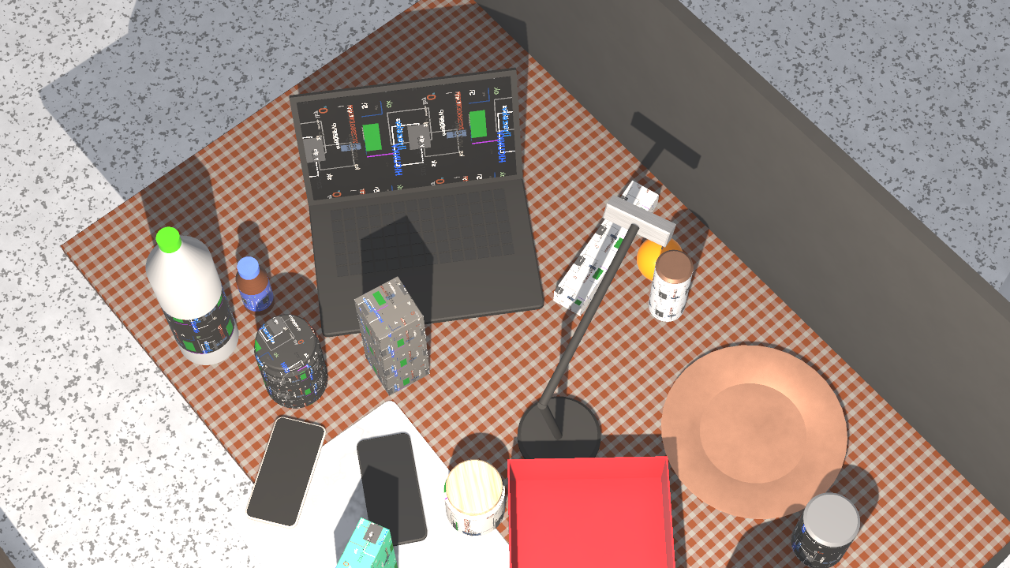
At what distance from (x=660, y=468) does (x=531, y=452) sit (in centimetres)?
18.0

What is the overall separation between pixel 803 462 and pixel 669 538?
240mm

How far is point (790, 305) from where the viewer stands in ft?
7.696

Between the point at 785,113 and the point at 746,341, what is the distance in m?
0.426

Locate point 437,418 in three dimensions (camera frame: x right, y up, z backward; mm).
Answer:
(-96, -191, -2275)

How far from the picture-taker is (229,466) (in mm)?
3056

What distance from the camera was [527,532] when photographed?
2196 mm

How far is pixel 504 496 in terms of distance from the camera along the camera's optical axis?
214.5cm

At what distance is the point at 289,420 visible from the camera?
2.263m

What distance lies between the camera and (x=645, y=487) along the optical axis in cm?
222.3

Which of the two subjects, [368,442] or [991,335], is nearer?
[991,335]

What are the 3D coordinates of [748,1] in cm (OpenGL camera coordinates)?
(53.5, 62.0, -353.0)

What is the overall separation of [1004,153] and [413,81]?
1586 mm

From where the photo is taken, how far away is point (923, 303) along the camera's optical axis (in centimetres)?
203.0

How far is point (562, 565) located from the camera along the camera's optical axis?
2.175m

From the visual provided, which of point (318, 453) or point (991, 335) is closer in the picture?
point (991, 335)

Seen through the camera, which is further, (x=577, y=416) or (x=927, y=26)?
(x=927, y=26)
